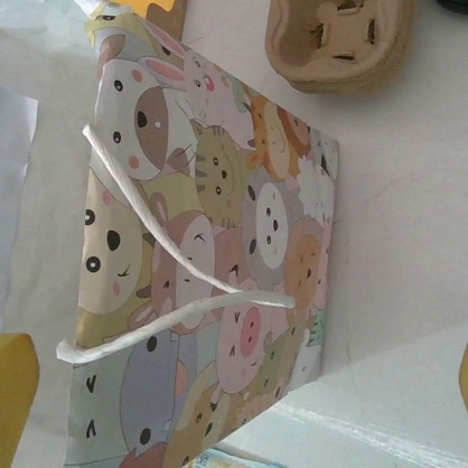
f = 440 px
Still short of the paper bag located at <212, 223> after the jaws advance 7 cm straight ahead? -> Yes.
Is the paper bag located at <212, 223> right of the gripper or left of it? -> Left.
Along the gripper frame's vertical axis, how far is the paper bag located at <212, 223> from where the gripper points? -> 3.3 cm down.
